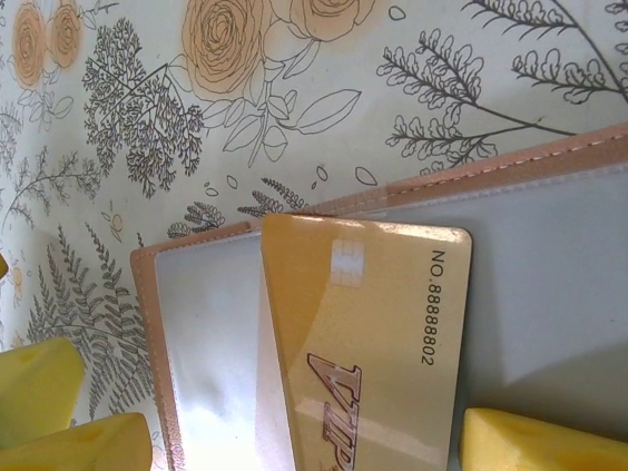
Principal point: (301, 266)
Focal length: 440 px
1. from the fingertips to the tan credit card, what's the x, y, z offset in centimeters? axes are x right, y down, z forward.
(1.4, -2.9, 0.5)
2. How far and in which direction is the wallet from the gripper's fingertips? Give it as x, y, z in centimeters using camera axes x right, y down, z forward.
(4.6, -4.5, -1.4)
